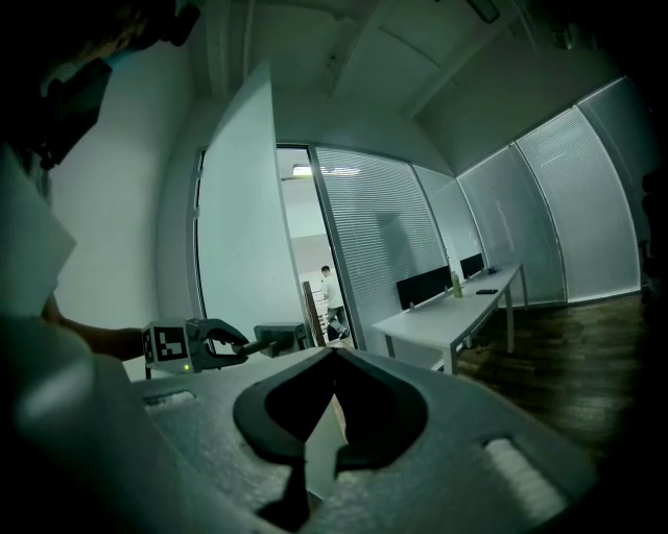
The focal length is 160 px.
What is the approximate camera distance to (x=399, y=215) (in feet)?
4.56

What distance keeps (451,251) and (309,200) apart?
2833 mm

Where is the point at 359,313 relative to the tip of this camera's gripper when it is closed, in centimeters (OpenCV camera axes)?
(18.0, 28.5, 97.0)

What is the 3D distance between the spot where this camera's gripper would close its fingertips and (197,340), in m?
0.29

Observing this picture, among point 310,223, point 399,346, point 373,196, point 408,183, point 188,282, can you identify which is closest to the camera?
point 188,282

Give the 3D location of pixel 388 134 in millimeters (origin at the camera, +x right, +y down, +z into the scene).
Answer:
(686, -1685, 1605)

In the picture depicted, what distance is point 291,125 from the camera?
45.53 inches

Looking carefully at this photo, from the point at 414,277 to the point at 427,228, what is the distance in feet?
2.07

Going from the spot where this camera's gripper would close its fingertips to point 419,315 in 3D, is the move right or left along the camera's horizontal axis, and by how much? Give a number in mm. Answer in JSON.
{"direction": "right", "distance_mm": 594}

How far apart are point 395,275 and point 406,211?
69.0 centimetres

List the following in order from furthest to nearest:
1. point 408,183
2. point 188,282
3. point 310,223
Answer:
point 310,223
point 408,183
point 188,282

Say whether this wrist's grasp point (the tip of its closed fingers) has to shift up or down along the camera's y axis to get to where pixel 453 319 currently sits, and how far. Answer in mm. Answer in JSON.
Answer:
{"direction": "down", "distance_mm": 251}

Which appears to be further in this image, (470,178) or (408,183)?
(470,178)

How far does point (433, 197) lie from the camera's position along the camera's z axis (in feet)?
5.41

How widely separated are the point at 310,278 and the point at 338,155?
2.28 m

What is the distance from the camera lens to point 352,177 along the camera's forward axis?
1.29 metres

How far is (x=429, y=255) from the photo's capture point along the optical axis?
1.43m

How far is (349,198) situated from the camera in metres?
1.23

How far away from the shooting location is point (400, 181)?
1503mm

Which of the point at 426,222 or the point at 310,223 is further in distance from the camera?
the point at 310,223

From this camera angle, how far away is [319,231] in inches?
126.62

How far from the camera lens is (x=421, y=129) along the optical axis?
199.8 centimetres

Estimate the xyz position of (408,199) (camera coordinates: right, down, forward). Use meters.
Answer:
(0.768, -0.690, 1.487)

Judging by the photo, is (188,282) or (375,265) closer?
(188,282)

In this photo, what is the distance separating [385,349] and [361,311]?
0.33 metres

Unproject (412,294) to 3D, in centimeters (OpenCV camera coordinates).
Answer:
(63.7, 23.9, 120.2)

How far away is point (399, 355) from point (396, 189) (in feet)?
5.02
